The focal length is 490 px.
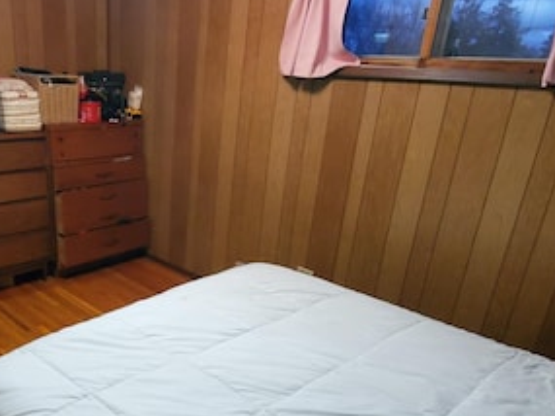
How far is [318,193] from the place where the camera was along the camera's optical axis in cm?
280

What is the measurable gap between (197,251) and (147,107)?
110cm

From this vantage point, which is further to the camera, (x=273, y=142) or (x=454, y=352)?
(x=273, y=142)

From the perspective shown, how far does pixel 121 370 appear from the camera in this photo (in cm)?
120

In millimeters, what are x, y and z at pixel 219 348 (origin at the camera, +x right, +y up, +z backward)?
(-180, -417, -1381)

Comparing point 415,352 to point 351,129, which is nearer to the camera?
point 415,352

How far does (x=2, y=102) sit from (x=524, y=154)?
2.64 metres

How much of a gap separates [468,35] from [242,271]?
143 cm

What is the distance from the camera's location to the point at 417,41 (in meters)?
2.55

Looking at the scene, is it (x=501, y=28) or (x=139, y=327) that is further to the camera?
(x=501, y=28)

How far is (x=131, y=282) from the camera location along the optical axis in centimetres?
321

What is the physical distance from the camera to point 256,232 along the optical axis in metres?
3.07

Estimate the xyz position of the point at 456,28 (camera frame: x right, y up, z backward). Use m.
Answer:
(0.73, 0.76, -2.43)

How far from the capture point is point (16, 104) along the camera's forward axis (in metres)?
2.72

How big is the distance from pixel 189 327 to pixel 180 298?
0.70 ft

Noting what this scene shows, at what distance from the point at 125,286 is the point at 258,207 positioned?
1.04 metres

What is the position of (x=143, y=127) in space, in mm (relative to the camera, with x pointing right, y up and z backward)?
(-1000, 565, -3497)

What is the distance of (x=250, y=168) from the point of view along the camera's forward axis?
303cm

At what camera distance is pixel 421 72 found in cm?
243

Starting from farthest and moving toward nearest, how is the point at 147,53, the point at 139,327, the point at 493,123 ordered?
the point at 147,53
the point at 493,123
the point at 139,327

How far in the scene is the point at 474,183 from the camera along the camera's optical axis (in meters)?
2.35

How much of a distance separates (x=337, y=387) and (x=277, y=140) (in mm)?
1835

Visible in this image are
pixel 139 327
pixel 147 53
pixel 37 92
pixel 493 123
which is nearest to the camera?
pixel 139 327
